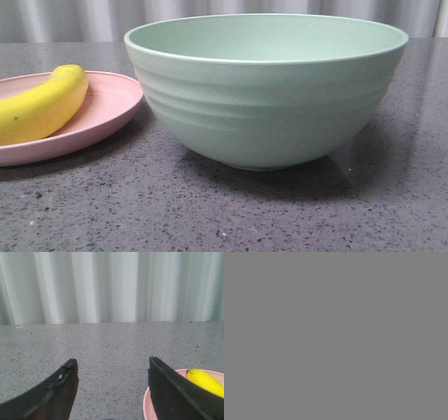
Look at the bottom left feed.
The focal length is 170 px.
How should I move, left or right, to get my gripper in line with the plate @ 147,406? Right
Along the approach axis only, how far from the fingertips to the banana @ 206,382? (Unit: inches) 5.3 in
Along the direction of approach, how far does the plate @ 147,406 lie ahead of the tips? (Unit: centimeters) 11.2 cm
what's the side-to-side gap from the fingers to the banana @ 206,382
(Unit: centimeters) Right: 15.4 cm
